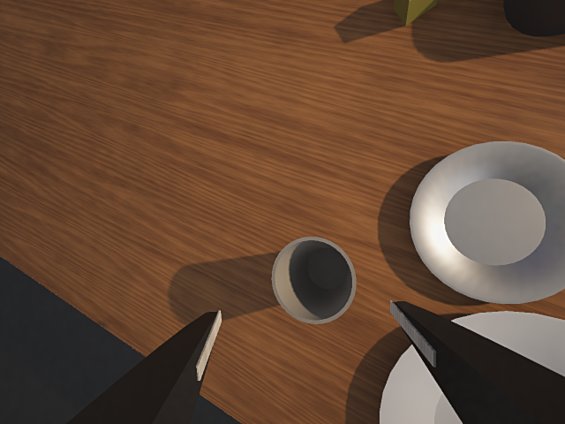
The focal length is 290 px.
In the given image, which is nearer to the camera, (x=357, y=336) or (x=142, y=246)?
(x=357, y=336)

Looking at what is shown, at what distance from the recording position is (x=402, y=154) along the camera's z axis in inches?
11.61

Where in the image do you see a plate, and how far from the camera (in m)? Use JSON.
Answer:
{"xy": [493, 222], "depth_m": 0.263}

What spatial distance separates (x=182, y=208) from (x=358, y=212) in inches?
8.61

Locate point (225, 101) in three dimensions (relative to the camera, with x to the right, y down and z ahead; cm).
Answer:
(-7.1, -13.8, 36.2)

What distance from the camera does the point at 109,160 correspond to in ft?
1.36

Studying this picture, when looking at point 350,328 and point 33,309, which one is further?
point 33,309

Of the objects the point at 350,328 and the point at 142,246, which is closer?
the point at 350,328

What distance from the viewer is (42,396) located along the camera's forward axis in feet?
5.37

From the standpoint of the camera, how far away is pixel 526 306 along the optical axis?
25.5cm

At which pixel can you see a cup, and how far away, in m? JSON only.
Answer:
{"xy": [313, 280], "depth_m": 0.311}

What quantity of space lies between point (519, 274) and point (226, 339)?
30.1 centimetres

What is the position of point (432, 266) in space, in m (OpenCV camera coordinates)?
(0.137, 0.050, 0.266)

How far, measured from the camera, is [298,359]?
31.5 cm

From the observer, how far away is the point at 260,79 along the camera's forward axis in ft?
1.15

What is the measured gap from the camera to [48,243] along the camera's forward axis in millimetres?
443

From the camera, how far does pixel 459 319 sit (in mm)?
255

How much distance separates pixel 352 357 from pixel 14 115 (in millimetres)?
633

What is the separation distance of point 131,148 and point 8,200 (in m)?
0.26
